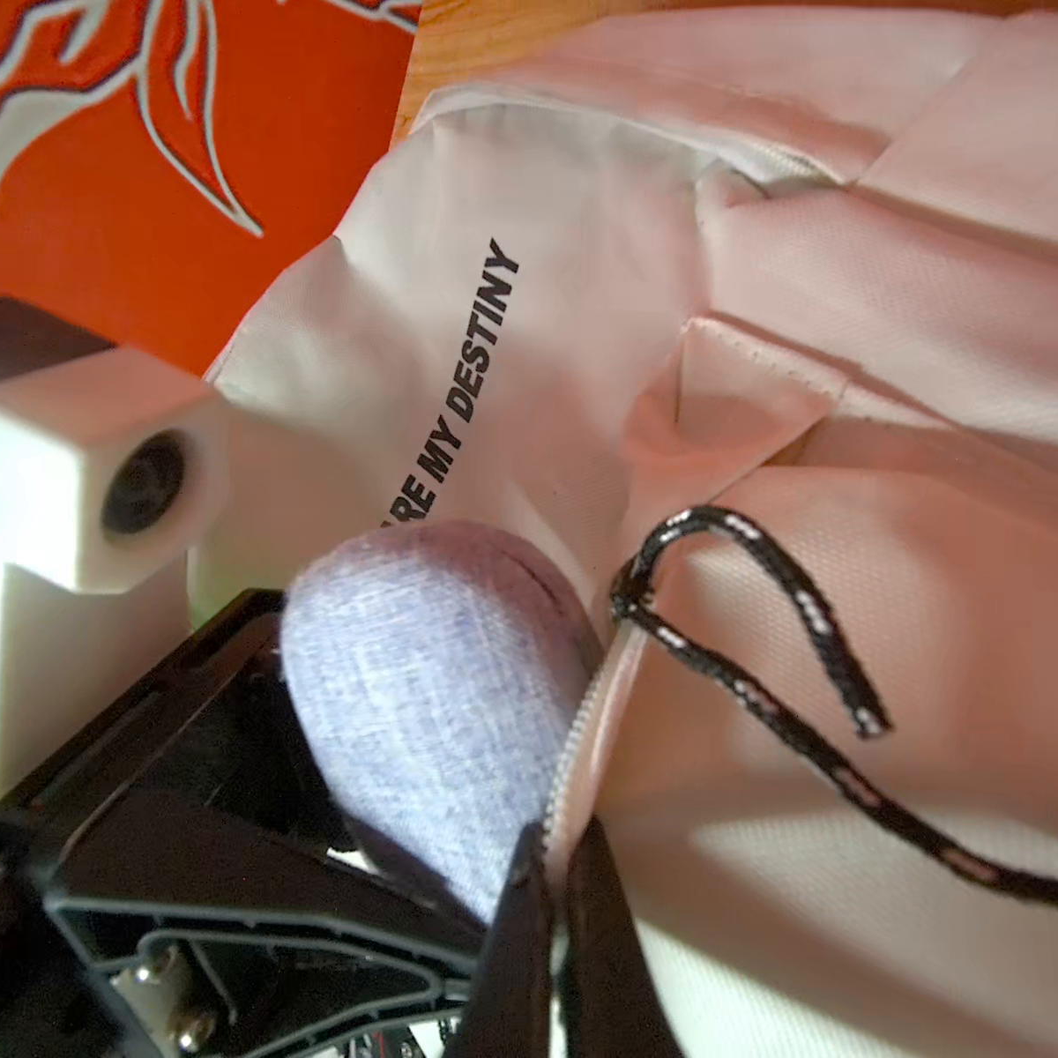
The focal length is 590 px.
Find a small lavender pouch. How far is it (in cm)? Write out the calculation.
Location: (433, 676)
Endpoints: (366, 848), (477, 525)
Span in pixels = √((477 - 366)² + (848 - 525)²) = 342 px
True span ≈ 5.9 cm
Distance from the camera = focal length · true span / span in pixels = 590 · 5.9 / 342 = 10.2 cm
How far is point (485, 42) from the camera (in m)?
0.381
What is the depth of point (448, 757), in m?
0.098
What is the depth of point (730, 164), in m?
0.182
